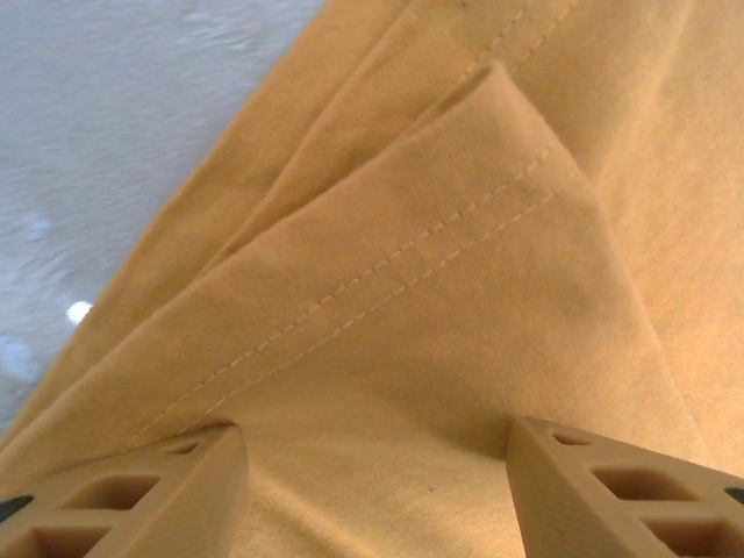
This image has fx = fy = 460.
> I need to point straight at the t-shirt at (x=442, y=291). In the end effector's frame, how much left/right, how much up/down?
Right 1.4 cm, up 3.1 cm.
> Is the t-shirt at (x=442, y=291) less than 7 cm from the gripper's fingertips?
Yep.
